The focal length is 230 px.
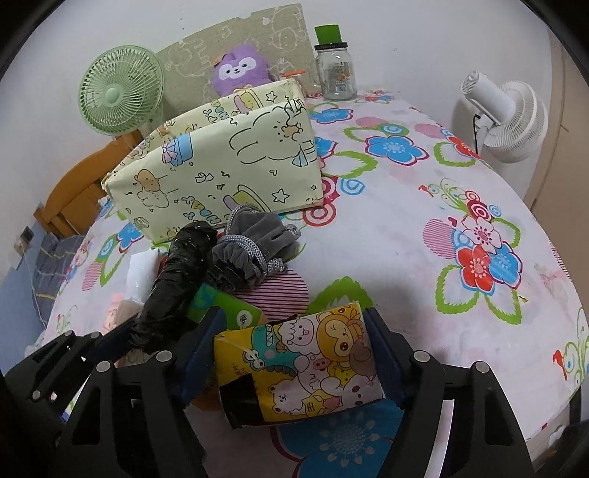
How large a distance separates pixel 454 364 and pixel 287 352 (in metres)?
0.10

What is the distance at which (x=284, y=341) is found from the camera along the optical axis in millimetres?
94

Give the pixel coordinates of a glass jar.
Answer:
(335,70)

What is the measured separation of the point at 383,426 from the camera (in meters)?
0.09

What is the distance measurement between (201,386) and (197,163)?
14.7 cm

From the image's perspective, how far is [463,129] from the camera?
1.775ft

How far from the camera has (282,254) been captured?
176 mm

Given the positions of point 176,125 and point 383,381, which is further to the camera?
point 176,125

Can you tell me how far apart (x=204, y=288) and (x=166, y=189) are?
3.70 inches

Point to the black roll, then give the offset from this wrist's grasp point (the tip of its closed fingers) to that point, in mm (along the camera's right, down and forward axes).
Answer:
(173,279), offset (-77, -19, 1)

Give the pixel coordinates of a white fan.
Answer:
(504, 121)

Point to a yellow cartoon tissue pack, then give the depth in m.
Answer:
[306,360], 0.090 m

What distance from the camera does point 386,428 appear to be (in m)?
0.09

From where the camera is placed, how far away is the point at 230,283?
0.14 metres

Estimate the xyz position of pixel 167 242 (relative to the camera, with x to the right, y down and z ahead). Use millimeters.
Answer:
(-139, -10, 224)

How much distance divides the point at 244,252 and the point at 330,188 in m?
0.12

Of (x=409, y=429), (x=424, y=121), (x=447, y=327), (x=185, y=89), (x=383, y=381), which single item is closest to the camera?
(x=409, y=429)

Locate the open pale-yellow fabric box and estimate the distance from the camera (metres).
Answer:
[221, 173], 0.160 metres

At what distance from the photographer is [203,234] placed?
0.15m

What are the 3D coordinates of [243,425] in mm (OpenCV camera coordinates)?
(-22, 79, 79)

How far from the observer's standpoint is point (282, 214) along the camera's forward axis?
0.21 meters

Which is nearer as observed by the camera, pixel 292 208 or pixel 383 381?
pixel 383 381
